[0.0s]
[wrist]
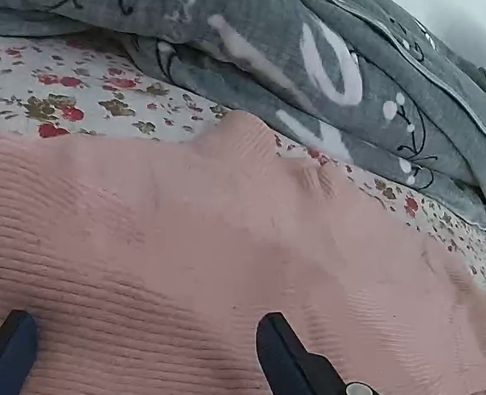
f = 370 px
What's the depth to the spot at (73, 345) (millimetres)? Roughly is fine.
99 mm
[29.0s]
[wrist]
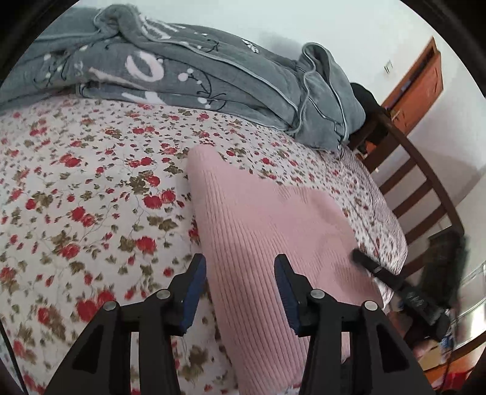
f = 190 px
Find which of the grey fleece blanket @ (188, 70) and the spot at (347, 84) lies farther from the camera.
The spot at (347, 84)
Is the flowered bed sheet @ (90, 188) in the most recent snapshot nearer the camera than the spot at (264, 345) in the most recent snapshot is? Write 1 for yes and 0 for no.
0
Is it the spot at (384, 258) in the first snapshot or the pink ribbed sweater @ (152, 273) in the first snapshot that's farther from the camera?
The spot at (384, 258) in the first snapshot
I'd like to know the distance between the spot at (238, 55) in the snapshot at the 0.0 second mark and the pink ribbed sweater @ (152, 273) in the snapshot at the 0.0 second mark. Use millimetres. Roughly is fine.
240 mm
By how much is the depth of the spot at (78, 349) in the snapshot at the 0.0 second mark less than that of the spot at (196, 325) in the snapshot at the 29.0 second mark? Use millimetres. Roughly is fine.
45 mm
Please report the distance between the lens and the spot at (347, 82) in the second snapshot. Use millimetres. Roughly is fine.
471 mm
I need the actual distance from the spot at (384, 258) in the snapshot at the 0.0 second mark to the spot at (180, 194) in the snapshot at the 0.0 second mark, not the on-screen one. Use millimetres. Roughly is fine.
170 mm
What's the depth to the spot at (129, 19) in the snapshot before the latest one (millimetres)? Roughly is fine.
282 mm
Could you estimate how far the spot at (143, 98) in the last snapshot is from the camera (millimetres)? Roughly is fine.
312 mm
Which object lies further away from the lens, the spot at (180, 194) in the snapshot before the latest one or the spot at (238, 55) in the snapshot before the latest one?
The spot at (238, 55) in the snapshot before the latest one
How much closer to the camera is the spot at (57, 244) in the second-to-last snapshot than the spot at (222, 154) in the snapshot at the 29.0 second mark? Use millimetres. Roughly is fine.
213 mm
